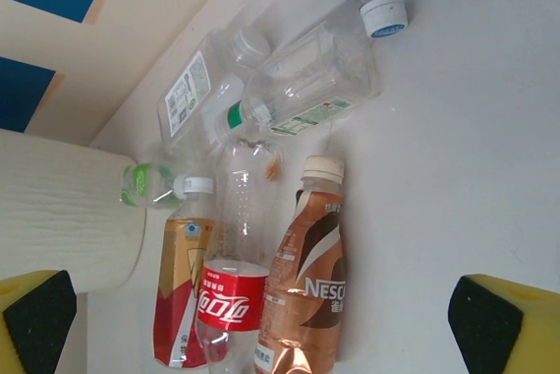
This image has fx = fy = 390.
**Question:** If someone behind the camera can't find the red Coca-Cola bottle seen at (x=249, y=166), should I say check to the right or left of the cap seen at (x=383, y=14)?
[A] right [B] left
**Answer:** B

**Question:** Of the two ends of the x-interval covering the red Coca-Cola bottle seen at (x=249, y=166) and the cap seen at (x=383, y=14), which, right or left, is set by the red Coca-Cola bottle seen at (x=249, y=166)?
[A] right [B] left
**Answer:** B

**Question:** If the image were displayed upside down on a monitor, which of the red Coca-Cola bottle seen at (x=249, y=166) or the cap seen at (x=383, y=14) would a viewer see further up the screen?
[A] the red Coca-Cola bottle [B] the cap
**Answer:** A

